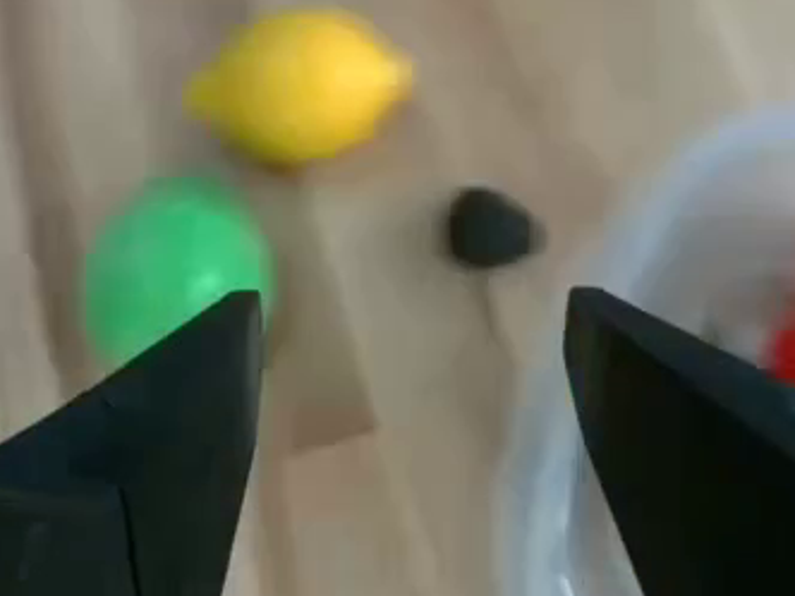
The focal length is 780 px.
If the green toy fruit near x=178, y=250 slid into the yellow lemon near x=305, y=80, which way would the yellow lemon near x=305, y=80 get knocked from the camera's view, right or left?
right

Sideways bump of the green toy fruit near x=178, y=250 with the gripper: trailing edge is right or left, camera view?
right

